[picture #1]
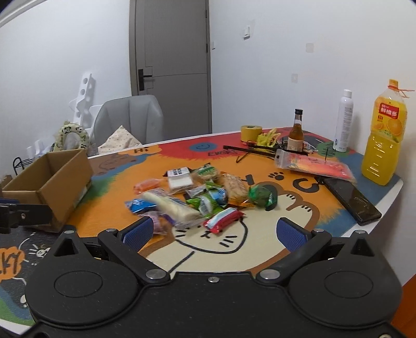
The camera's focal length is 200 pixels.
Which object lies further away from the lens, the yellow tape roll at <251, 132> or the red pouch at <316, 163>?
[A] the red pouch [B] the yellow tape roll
[B]
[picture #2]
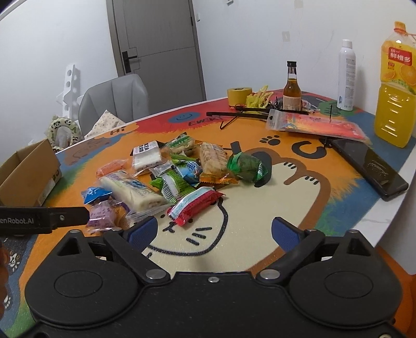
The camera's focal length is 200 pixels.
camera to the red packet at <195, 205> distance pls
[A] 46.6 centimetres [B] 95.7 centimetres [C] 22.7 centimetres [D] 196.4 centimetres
[C]
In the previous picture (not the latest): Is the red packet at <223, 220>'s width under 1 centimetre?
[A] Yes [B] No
[B]
